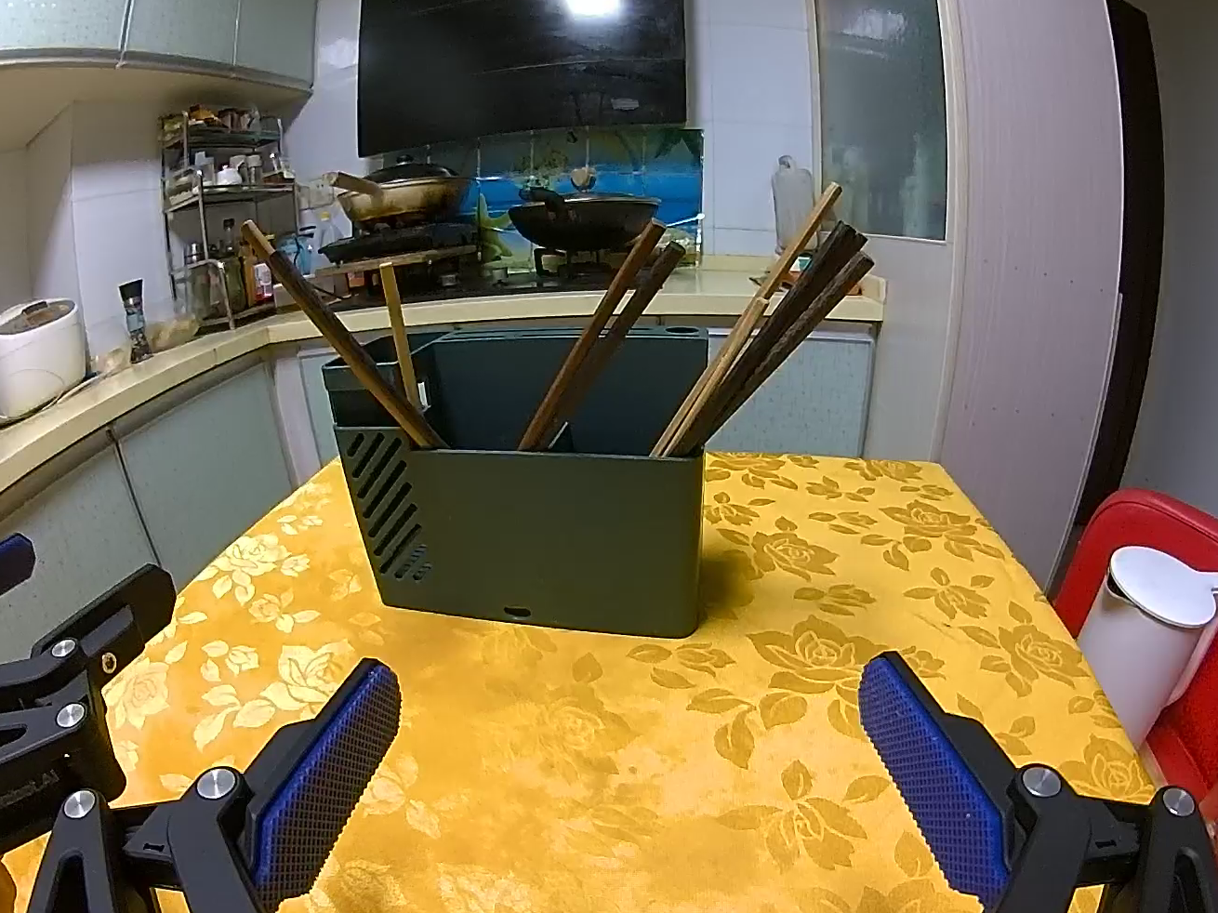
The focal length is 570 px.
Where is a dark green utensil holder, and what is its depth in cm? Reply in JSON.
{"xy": [585, 535], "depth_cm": 30.3}
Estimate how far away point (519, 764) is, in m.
0.247
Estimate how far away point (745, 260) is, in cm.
138.4
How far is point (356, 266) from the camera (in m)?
1.017
